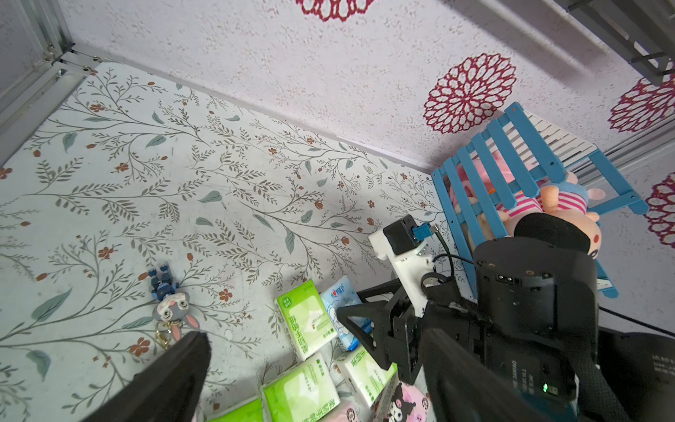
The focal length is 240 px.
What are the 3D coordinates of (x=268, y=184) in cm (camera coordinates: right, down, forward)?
(-9.1, -3.9, 40.3)

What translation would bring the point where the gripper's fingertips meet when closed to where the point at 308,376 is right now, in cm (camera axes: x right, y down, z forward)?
(-1.4, 12.6, 17.0)

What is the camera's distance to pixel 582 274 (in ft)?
0.508

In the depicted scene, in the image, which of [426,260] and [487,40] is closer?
[426,260]

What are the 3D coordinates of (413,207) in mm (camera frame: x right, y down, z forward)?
(209, -4, 531)

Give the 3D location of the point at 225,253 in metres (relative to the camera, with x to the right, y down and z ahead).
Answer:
(-0.130, 0.056, 0.322)

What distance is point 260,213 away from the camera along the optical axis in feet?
1.221

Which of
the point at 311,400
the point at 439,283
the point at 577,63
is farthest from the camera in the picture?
the point at 577,63

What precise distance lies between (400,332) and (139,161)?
1.294 feet

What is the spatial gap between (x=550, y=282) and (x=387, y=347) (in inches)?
6.42

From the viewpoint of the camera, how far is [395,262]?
0.243 meters

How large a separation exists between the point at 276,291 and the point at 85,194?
25.8 cm

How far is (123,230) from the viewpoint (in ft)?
0.932

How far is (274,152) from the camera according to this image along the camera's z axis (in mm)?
445

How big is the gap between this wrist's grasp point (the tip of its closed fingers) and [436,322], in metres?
0.173

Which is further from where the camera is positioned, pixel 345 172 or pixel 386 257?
pixel 345 172

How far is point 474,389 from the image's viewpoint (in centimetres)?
6.7

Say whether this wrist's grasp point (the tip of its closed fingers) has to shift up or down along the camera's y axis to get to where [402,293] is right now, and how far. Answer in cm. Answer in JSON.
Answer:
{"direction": "down", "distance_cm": 3.6}

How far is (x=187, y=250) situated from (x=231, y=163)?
152 millimetres

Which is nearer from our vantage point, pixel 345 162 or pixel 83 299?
pixel 83 299

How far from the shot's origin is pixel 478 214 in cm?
49.5

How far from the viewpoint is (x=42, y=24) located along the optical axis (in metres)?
0.345

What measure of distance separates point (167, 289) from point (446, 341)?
27.9 centimetres

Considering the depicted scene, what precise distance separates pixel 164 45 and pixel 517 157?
672 mm

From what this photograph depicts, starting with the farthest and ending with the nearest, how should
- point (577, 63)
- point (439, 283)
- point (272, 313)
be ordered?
1. point (577, 63)
2. point (272, 313)
3. point (439, 283)

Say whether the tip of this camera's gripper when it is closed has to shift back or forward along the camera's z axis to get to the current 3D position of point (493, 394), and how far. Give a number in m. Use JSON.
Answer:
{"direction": "back", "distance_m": 0.032}

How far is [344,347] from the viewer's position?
0.322m
